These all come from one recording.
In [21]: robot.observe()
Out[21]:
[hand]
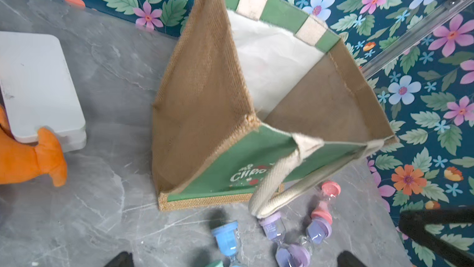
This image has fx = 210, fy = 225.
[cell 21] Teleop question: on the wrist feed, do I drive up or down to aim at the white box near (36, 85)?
Up
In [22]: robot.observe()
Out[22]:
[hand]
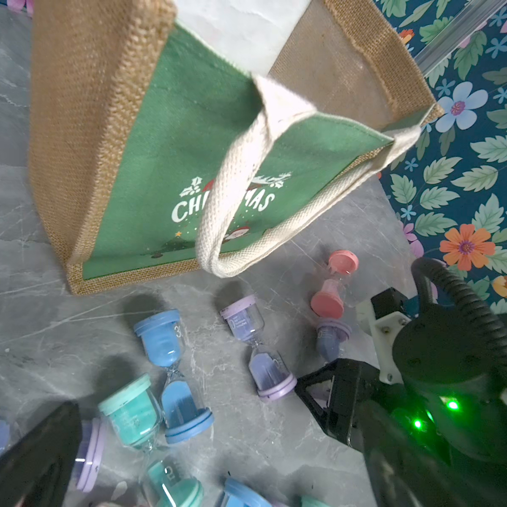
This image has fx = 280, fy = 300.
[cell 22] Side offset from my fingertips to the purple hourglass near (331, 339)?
14.4 cm right
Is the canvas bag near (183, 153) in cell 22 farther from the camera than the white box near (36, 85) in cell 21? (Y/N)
N
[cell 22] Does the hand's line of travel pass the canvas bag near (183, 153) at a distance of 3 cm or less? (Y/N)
N
